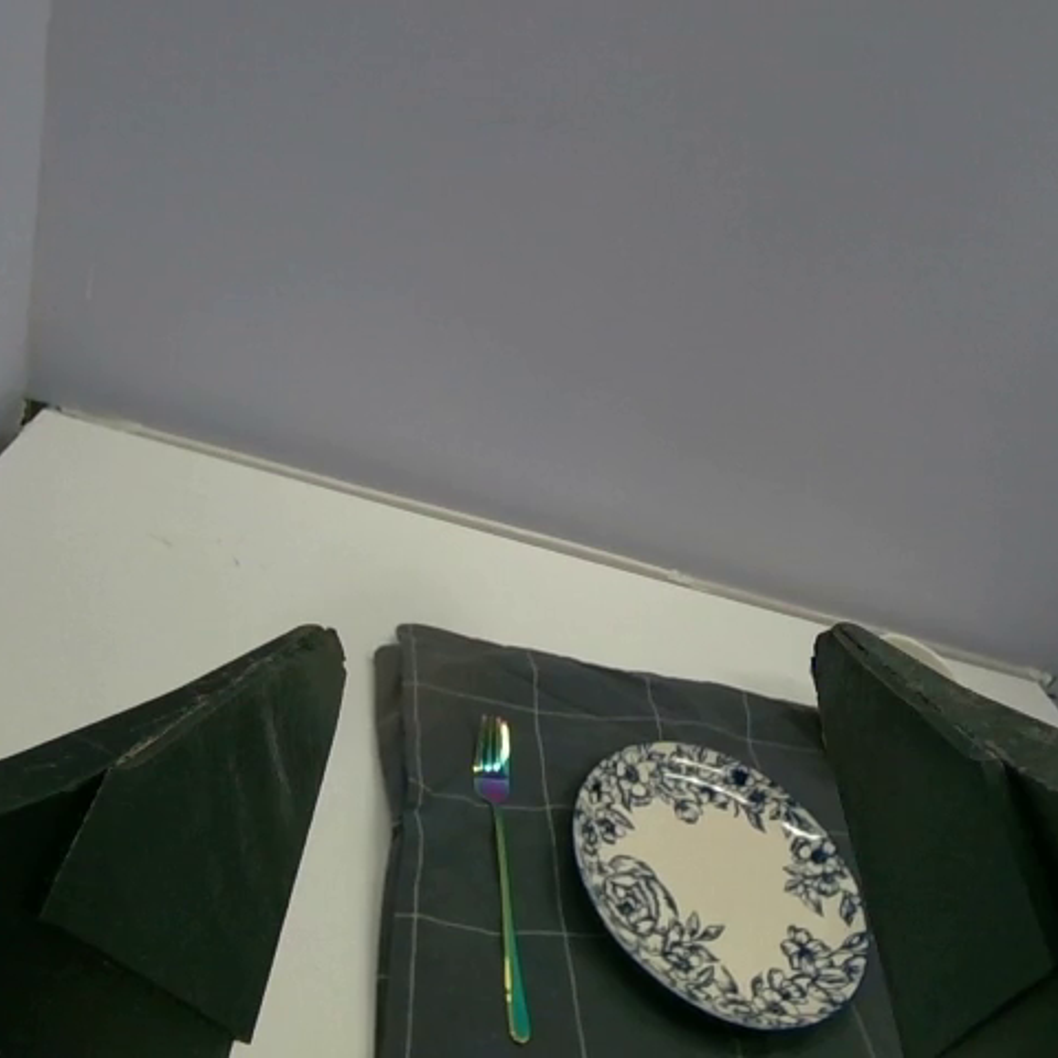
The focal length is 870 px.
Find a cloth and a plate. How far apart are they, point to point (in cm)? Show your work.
Cloth: at (569, 710), depth ≈ 65.7 cm
Plate: at (717, 880), depth ≈ 57.9 cm
Offset across the image ≈ 14.4 cm
Depth offset = 65.7 - 57.9 = 7.8 cm
Straight-line distance = sqrt(offset across the image^2 + depth offset^2) = sqrt(14.4^2 + 7.8^2) = 16.4 cm
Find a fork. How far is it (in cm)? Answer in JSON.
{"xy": [490, 754], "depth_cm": 58.4}
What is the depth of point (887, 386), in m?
0.831
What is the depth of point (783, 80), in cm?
66.4
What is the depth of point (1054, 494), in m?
0.934
